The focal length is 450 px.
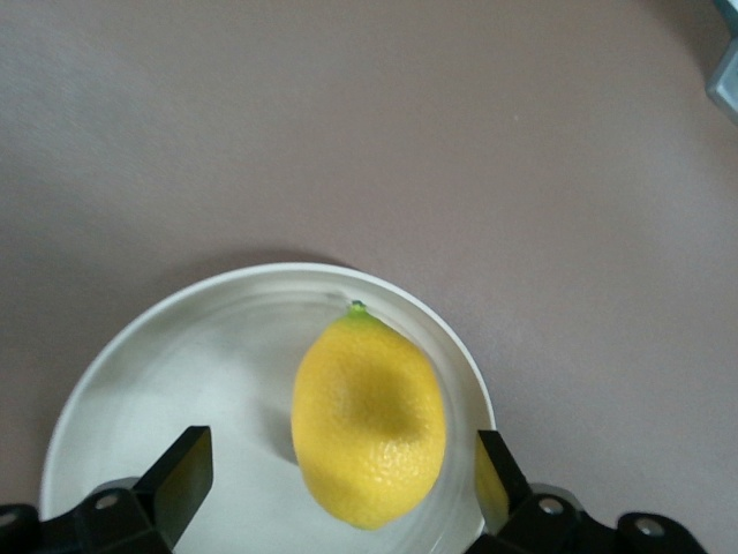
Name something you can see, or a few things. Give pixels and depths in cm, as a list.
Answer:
- yellow lemon (369, 421): 16.1 cm
- beige-white plate (174, 347): 19.3 cm

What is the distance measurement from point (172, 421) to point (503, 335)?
0.561 ft

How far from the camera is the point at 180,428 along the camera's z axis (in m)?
0.201

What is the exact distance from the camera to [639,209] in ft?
0.851

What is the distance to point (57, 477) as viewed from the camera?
17.5 cm

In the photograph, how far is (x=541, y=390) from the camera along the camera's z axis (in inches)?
10.01

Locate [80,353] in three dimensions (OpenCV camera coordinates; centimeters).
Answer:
(-12.9, 3.2, 19.5)

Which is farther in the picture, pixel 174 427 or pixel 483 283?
pixel 483 283

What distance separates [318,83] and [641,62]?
0.185 meters

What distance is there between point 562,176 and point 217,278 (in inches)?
7.41

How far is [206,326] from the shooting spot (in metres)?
0.195

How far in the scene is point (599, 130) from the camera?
24.8cm

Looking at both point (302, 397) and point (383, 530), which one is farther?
point (383, 530)

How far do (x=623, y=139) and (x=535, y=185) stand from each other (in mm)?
62

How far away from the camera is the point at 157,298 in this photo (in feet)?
0.659

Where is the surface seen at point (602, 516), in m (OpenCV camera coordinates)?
(0.142, 0.144, 0.273)

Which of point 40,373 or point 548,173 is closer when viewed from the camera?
point 40,373

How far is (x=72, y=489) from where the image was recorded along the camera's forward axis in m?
0.181
